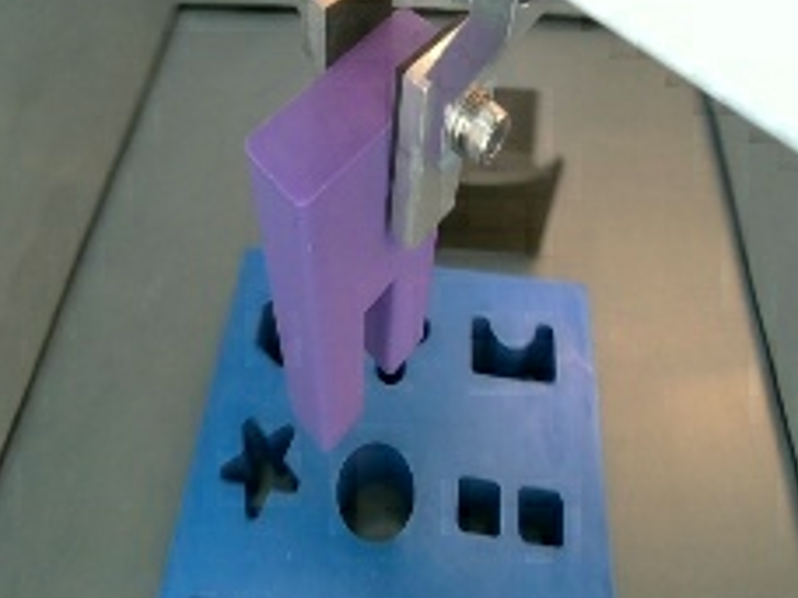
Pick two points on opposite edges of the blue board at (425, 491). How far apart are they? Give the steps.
Real span ≈ 22.7 cm
Edges: (187, 491), (603, 491)
Span in the image = 603 - 187 = 416 px
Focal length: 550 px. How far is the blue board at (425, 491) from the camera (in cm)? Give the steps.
Distance from the camera = focal length · real span / span in the image = 550 · 22.7 / 416 = 30.0 cm
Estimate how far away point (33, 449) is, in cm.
37.9
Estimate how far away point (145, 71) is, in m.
0.543
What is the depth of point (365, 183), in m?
0.134
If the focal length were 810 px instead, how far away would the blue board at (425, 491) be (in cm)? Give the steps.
Distance from the camera = focal length · real span / span in the image = 810 · 22.7 / 416 = 44.2 cm
